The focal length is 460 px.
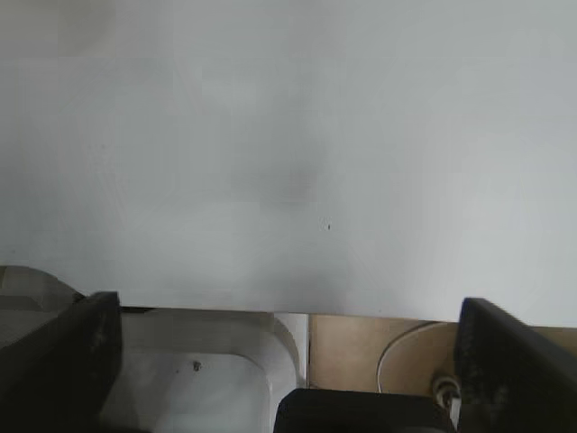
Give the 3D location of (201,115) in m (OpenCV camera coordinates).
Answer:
(-0.057, -0.057, 0.273)

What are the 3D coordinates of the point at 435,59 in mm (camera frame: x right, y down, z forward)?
(75, -83, 251)

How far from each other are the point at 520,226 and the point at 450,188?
5.0cm

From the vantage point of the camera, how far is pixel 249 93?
268mm

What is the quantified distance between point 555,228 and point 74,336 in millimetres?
277

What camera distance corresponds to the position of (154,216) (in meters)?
0.293

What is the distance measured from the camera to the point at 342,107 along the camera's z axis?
10.52 inches

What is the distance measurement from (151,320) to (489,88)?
0.265 metres

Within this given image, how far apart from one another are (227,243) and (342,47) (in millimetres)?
138

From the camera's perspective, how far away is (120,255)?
301 mm

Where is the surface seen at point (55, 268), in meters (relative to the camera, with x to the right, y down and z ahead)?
(-0.161, 0.037, 0.305)

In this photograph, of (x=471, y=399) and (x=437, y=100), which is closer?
(x=471, y=399)

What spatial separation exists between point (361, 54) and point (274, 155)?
7.6 cm

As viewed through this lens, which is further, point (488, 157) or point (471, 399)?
point (488, 157)

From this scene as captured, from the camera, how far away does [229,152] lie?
279mm

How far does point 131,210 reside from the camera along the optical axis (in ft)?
0.959

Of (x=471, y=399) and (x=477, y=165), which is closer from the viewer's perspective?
(x=471, y=399)

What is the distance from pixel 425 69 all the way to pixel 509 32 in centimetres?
4.7

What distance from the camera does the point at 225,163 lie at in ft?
0.922

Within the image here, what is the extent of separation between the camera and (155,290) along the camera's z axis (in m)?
0.307

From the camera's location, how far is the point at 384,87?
25.9cm
